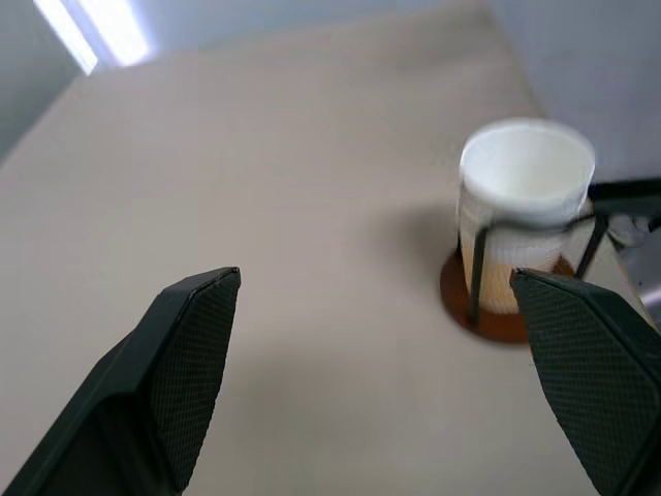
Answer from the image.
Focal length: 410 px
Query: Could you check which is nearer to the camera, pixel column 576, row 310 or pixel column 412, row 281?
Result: pixel column 576, row 310
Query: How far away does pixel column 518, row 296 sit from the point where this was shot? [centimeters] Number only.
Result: 10.3
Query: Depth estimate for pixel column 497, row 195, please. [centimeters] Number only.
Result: 23.3
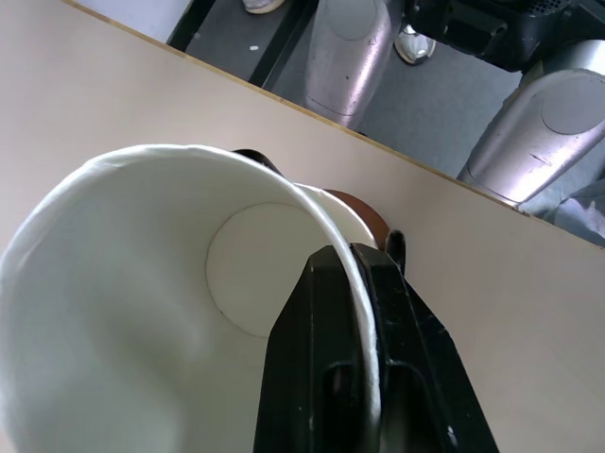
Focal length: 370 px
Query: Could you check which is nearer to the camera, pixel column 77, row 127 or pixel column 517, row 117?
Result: pixel column 77, row 127
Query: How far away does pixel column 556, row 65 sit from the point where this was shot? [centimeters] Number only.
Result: 34.0
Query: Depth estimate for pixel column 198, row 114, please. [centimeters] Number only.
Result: 28.3
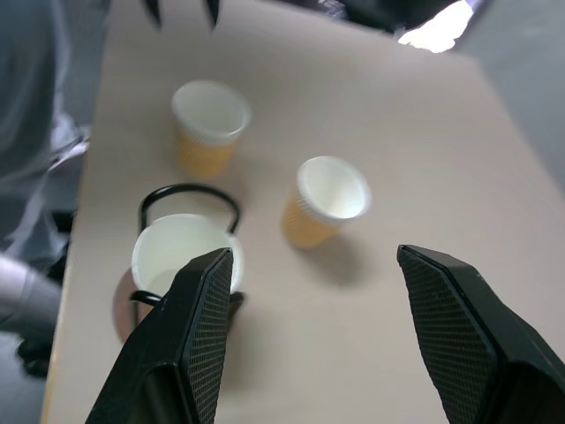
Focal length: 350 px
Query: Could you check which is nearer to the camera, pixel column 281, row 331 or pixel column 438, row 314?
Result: pixel column 438, row 314
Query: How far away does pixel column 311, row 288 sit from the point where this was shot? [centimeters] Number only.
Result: 36.9
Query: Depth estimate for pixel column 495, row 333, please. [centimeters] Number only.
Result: 6.3
